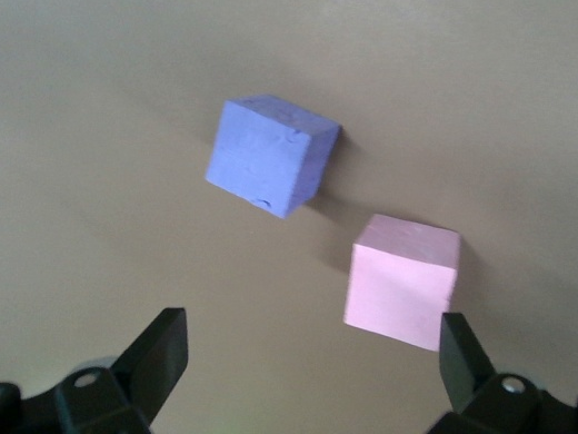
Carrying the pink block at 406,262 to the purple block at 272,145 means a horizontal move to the left in the frame.
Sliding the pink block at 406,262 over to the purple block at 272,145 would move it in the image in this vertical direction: up.
